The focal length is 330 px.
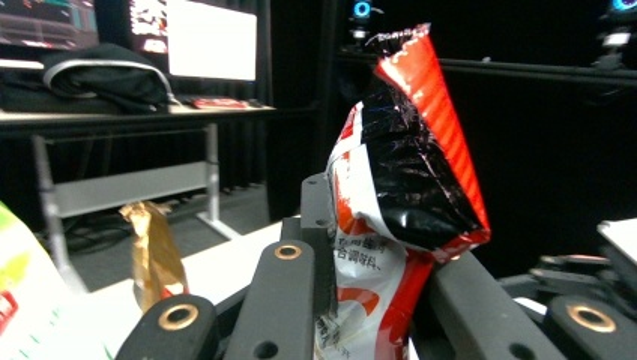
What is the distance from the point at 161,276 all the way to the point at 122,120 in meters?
0.901

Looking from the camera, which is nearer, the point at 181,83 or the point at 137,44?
the point at 137,44

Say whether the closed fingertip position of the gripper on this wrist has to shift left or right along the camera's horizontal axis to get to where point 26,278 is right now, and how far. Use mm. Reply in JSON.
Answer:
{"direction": "left", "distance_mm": 198}

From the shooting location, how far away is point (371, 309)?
71 millimetres

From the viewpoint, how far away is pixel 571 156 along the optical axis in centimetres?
101.8

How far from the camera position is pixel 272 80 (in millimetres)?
1459

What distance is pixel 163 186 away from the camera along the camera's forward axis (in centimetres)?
168.4

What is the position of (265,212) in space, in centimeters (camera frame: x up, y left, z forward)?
(-20.5, 34.0, 209.0)

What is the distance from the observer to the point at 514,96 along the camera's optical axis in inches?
42.99

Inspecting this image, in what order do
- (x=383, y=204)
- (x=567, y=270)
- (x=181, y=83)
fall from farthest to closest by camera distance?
(x=181, y=83)
(x=567, y=270)
(x=383, y=204)

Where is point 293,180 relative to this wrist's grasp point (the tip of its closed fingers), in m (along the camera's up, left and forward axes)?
(0.005, 0.134, 1.533)

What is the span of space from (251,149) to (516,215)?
1.687m

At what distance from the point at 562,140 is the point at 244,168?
1841 millimetres

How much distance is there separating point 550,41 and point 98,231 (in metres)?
2.138

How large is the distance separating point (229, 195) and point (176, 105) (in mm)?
1110

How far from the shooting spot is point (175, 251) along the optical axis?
0.877ft

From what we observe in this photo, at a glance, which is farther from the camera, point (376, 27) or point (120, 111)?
point (376, 27)

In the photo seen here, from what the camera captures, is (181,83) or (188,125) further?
(181,83)

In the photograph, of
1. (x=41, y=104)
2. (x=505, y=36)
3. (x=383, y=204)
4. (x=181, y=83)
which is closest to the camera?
(x=383, y=204)

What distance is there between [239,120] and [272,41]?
0.401 metres

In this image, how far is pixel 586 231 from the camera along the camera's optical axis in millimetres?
1025

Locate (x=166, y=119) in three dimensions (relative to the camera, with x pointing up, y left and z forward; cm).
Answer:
(19.9, 49.6, 105.7)

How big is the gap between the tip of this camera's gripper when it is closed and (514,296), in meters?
0.309

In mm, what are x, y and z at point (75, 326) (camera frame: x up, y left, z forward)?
(-102, 169, 226)

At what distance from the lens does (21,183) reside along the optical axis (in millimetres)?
1233

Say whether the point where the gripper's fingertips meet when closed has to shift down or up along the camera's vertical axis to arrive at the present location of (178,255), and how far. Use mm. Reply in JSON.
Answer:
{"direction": "down", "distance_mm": 55}

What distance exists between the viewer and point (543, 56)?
40.29 inches
